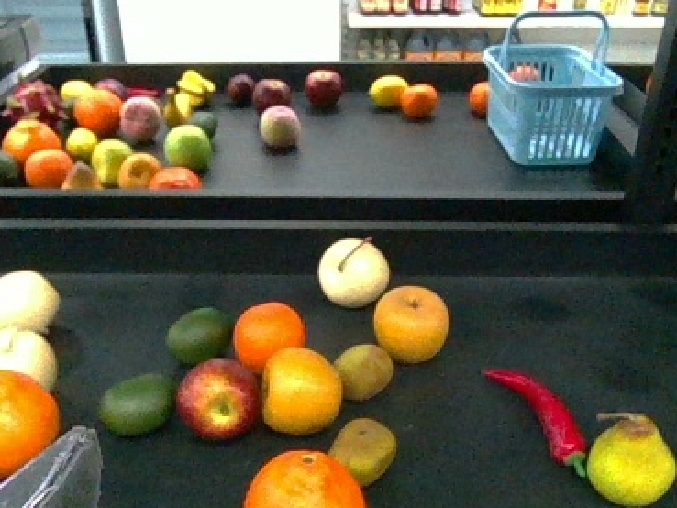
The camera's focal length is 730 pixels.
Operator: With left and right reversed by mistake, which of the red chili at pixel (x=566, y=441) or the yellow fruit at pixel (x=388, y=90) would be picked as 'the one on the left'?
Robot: the red chili
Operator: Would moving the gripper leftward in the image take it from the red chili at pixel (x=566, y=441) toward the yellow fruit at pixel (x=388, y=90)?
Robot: yes
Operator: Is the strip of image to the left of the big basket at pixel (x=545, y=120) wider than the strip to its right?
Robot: yes
